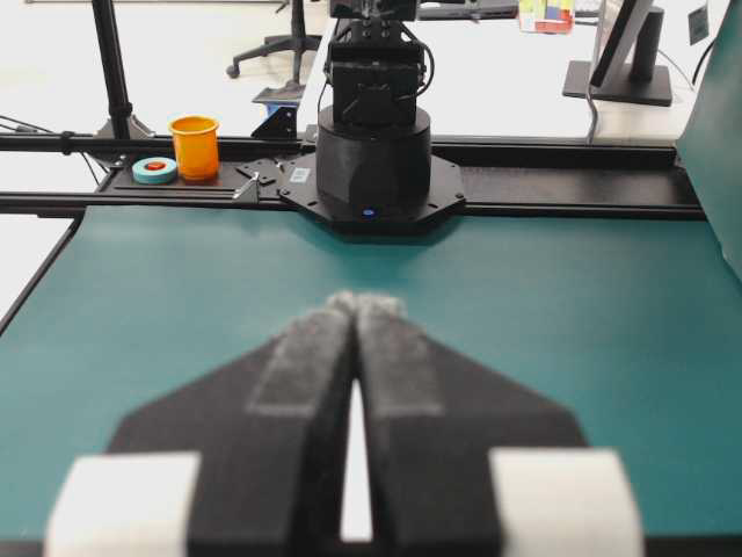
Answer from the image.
- Set the gripper width for the orange cup at (194, 132): how wide is it?
- 4.9 cm
- Depth estimate for the orange cup at (194, 132), please.
- 85.2 cm
